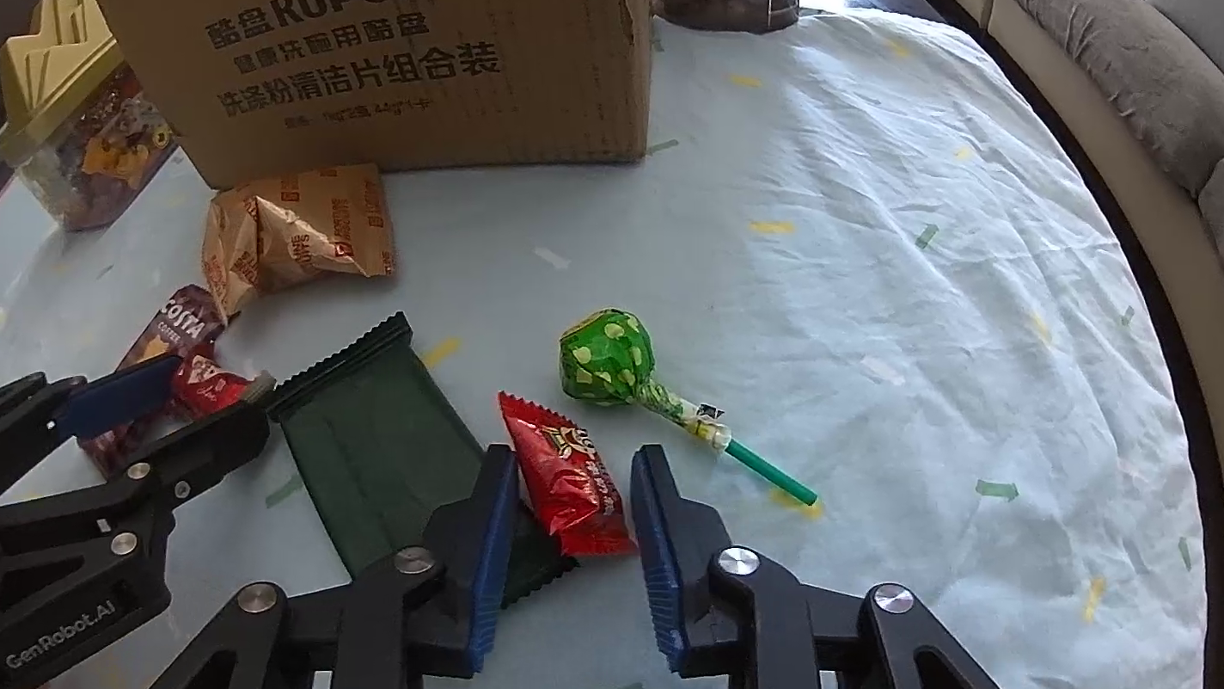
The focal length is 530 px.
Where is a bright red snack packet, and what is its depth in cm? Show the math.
Location: (573, 496)
Endpoints: (526, 485), (600, 461)
Span in the image = sqrt((600 - 526)^2 + (485 - 461)^2) = 78 px
Real span: about 1.7 cm
Distance = focal length * real span / span in the image = 530 * 1.7 / 78 = 11.6 cm
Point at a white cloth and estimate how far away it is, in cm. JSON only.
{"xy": [865, 255], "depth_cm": 15.9}
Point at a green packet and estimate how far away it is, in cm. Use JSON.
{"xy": [382, 449], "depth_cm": 13.4}
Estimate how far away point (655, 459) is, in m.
0.11
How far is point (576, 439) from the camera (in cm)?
12.2
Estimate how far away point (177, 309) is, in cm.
18.1
